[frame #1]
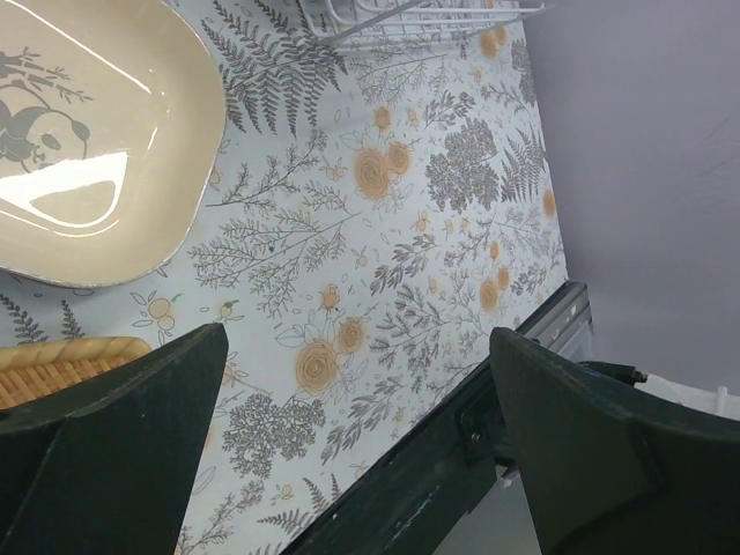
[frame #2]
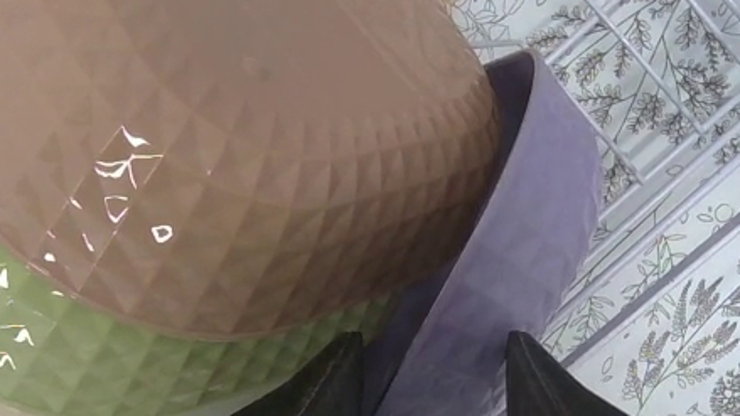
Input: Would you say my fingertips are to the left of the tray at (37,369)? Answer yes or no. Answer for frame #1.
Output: No
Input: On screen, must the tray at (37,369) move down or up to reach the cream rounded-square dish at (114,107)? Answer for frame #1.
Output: Up
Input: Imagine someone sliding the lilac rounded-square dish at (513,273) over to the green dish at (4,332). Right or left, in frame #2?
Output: Left
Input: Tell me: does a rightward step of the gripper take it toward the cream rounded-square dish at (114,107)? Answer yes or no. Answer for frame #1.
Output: No
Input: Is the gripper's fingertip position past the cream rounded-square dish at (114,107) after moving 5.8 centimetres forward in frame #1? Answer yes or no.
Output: No
